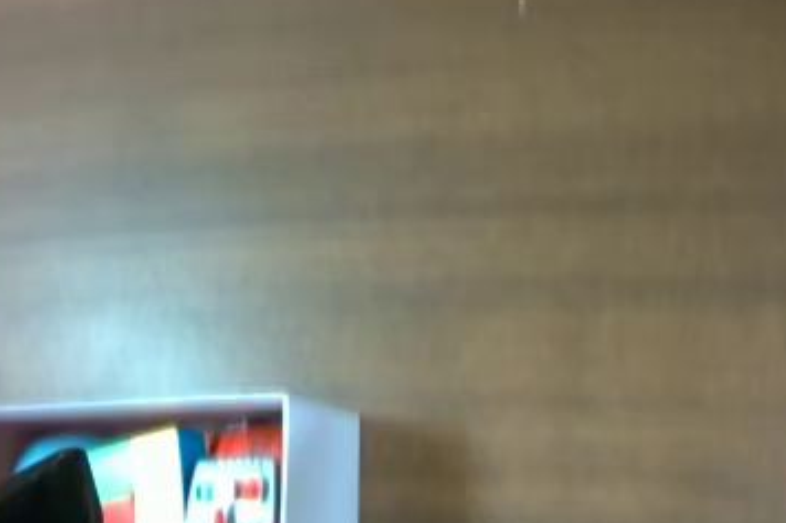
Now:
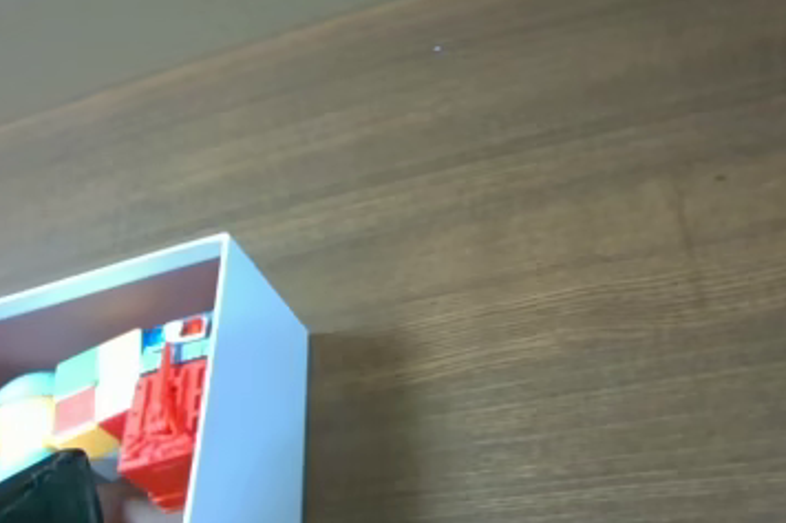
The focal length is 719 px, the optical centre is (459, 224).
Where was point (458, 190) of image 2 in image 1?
[538, 254]
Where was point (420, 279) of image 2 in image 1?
[489, 375]
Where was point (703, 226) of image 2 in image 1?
out of view
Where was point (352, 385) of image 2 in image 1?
[409, 499]
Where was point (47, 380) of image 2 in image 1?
hidden
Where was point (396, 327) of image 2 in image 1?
[459, 436]
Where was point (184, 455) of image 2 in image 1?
out of view
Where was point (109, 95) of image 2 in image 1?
out of view
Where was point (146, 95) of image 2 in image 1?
out of view
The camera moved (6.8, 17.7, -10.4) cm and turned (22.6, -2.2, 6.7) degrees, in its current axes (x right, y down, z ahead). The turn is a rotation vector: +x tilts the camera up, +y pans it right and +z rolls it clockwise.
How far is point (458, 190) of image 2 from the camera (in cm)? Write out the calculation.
In image 1: (538, 254)
Lens distortion: small
Without the rotation = (538, 254) rotated by (-22.6, 2.2, -6.7) degrees = (597, 547)
Shift in y = 547 - 190 = 357 px
Pixels from centre = 547 - 224 = 323 px
Depth = (focal length * move down - pixels from centre * move ahead) / shift = (719 * 17.7 - 323 * (-10.4)) / 357 = (12726.3 - (-3359.2)) / 357 = 16085.5 / 357 = 45.1 cm
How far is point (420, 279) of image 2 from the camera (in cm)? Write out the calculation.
In image 1: (489, 375)
Lens distortion: small
Without the rotation = (489, 375) rotated by (-22.6, 2.2, -6.7) degrees = (565, 710)
Shift in y = 710 - 279 = 431 px
Pixels from centre = 710 - 224 = 486 px
Depth = (focal length * move down - pixels from centre * move ahead) / shift = (719 * 17.7 - 486 * (-10.4)) / 431 = (12726.3 - (-5054.4)) / 431 = 17780.7 / 431 = 41.3 cm
